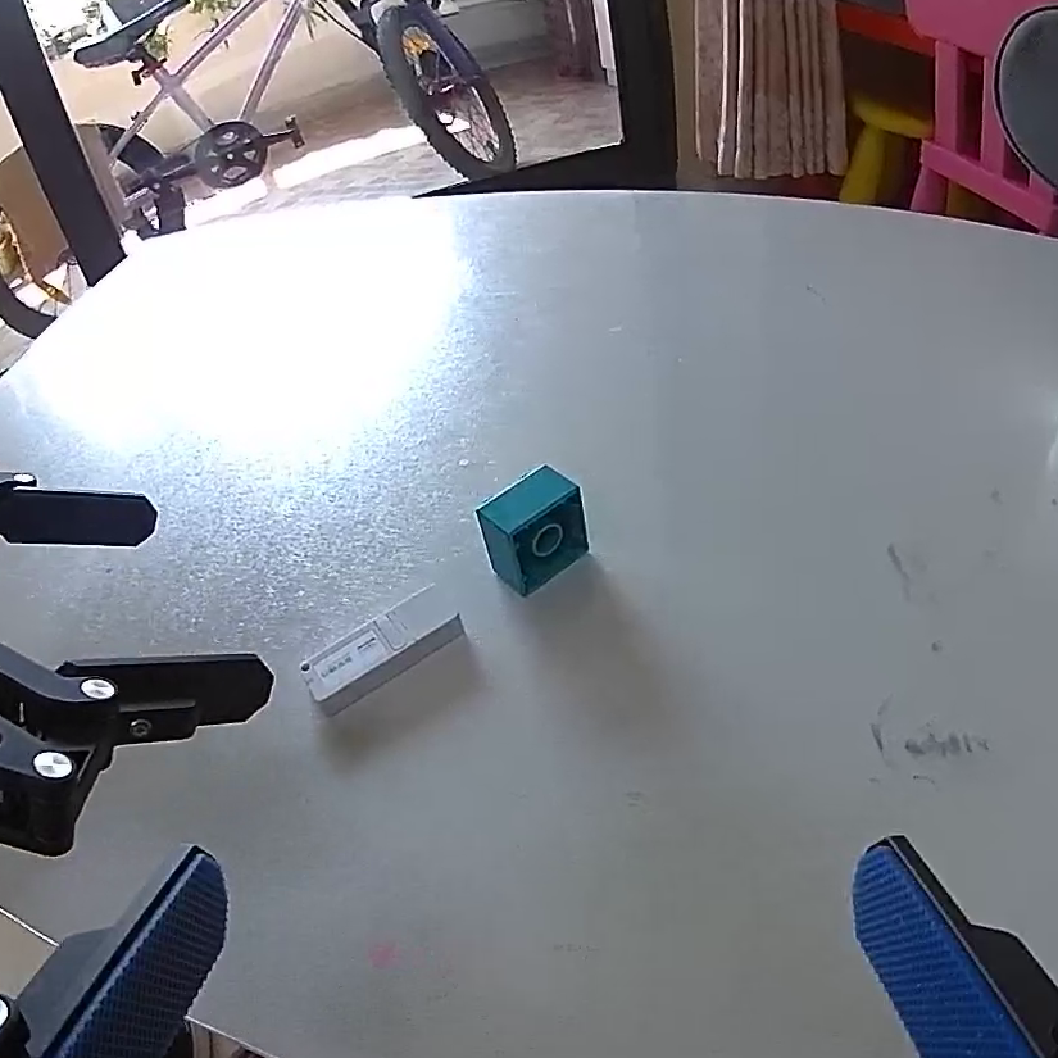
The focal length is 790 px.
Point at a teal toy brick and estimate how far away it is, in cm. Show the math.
Pixel: (531, 530)
Edge pixels: (509, 488), (562, 570)
Apparent size = √((562 - 509)² + (570 - 488)²) = 98 px
Real size ≈ 3.5 cm
Distance from the camera = focal length · real size / apparent size = 790 · 3.5 / 98 = 28.2 cm
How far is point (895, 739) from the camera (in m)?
0.22
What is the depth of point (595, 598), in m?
0.27
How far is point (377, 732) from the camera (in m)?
0.25
